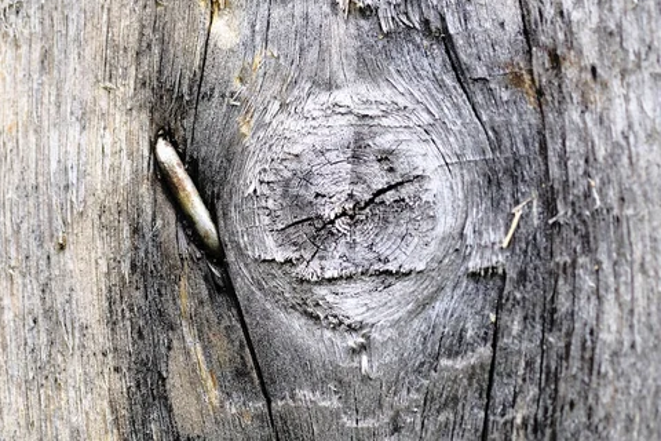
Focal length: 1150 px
Question: Determine whether the wood knot near (349,208) is wider than 0.05 m.
Answer: No

